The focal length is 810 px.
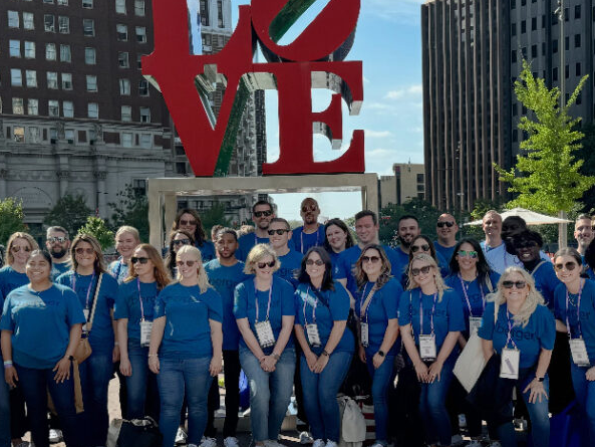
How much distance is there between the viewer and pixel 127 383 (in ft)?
23.5

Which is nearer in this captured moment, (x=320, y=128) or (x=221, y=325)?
(x=221, y=325)

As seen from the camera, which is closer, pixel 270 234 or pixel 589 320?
pixel 589 320

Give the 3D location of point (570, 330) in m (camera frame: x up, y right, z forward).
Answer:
(-0.83, 2.12, 6.17)

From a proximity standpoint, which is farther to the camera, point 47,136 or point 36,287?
point 47,136

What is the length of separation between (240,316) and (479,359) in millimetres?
2086

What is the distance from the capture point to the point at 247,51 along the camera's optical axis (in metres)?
10.9

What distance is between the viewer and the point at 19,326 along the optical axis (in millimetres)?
6709

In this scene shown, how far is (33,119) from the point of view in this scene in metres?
80.0

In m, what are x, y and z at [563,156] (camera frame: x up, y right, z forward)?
(2.87, 11.34, 34.13)

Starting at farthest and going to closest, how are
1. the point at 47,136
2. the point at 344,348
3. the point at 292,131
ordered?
the point at 47,136 → the point at 292,131 → the point at 344,348

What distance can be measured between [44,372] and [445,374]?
3384 mm

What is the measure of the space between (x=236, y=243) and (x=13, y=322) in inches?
84.6

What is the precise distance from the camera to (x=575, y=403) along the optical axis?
20.9 ft

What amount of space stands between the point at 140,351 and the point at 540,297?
3445mm

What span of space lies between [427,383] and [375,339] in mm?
602

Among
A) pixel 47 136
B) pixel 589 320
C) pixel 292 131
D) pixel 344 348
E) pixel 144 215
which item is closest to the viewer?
pixel 589 320

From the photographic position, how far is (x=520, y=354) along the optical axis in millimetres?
6303

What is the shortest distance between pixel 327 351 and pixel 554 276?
2.07m

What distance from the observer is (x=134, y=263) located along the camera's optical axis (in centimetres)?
703

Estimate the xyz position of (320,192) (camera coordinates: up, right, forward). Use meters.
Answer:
(0.42, 0.32, 11.10)

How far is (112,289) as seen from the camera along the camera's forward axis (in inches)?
286

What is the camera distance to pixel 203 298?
6.97 metres
